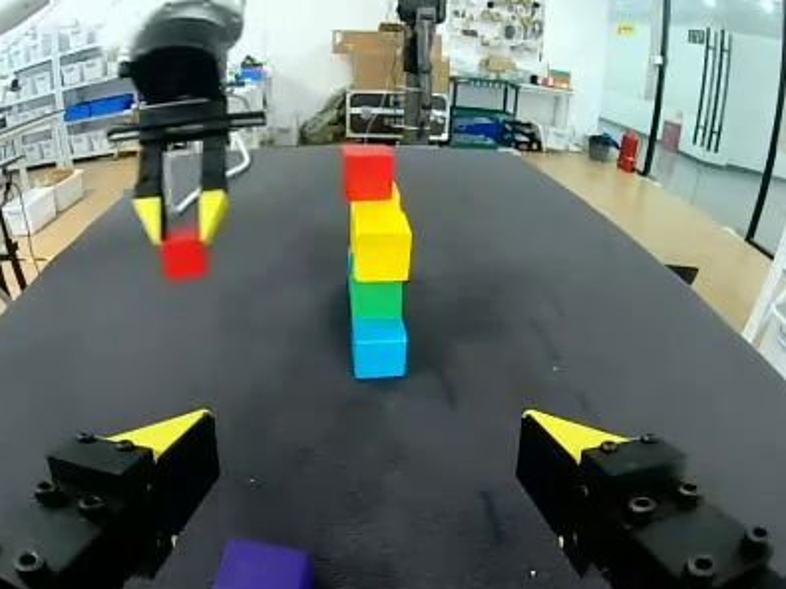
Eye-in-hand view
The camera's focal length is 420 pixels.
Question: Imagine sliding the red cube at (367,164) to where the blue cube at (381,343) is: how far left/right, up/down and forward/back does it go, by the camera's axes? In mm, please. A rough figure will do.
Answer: right by 8mm; down by 106mm; back by 12mm

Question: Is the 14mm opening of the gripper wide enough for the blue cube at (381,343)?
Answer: no

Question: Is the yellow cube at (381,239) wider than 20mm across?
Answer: yes

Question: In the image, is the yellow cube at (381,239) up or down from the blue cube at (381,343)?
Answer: up

